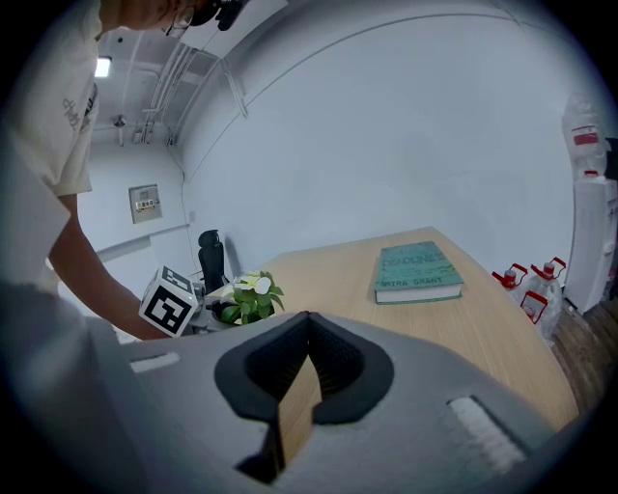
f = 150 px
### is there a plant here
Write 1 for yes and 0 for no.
1

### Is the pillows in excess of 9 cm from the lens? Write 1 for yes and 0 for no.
no pillows in this image

